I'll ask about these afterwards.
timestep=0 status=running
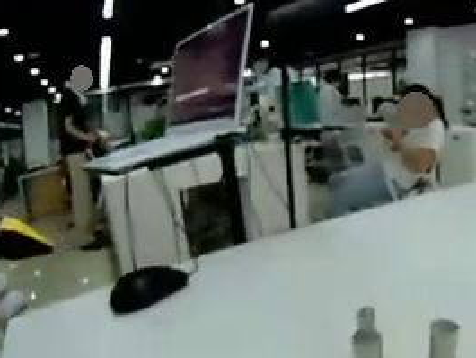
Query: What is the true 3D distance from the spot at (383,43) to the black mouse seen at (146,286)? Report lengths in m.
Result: 6.52 meters
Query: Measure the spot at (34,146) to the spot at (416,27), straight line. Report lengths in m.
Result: 6.18 meters
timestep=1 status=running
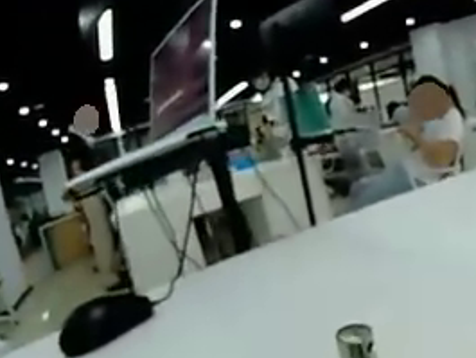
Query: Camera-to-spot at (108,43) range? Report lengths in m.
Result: 4.34 meters
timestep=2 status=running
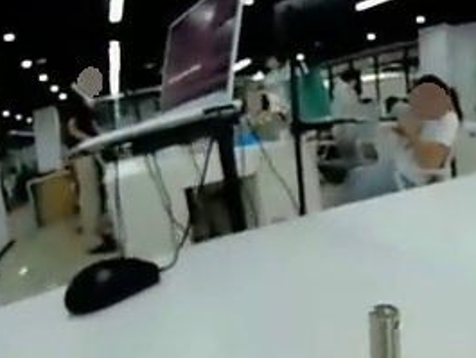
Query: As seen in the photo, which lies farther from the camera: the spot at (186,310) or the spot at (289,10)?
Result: The spot at (289,10)
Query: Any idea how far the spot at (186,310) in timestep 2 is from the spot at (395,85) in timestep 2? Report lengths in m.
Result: 6.23 meters
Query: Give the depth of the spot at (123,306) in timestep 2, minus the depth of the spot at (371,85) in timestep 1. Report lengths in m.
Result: -5.36 meters
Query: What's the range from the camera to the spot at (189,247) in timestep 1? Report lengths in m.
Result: 1.98 meters
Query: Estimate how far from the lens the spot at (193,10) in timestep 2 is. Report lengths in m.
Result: 0.78 meters
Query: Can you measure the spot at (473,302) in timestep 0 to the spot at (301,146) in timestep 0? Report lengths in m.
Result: 2.03 meters
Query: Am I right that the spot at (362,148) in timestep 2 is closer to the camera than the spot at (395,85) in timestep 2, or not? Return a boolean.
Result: True
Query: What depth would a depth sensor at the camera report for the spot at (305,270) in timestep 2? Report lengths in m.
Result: 0.36 meters
